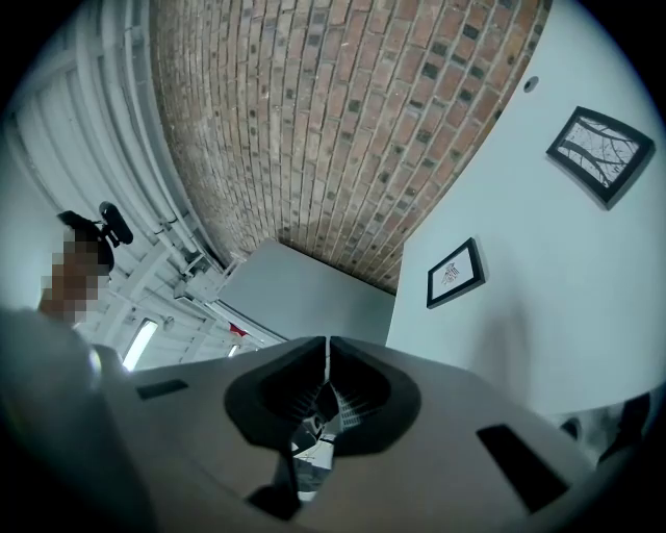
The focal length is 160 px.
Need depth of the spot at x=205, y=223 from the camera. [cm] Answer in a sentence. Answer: The spot at x=205, y=223 appears at a camera distance of 142.6 centimetres.
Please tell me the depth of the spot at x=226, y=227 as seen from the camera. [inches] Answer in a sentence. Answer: Measured from the camera, the spot at x=226, y=227 is 50.7 inches away.
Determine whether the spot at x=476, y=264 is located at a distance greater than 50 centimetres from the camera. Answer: nope
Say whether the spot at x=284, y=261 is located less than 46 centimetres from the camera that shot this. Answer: nope
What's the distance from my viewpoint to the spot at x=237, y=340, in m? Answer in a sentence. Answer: Relative to the camera, the spot at x=237, y=340 sits at a depth of 3.306 metres.
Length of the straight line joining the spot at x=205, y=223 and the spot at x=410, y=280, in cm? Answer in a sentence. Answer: As the crow flies, the spot at x=205, y=223 to the spot at x=410, y=280 is 195.6 centimetres.
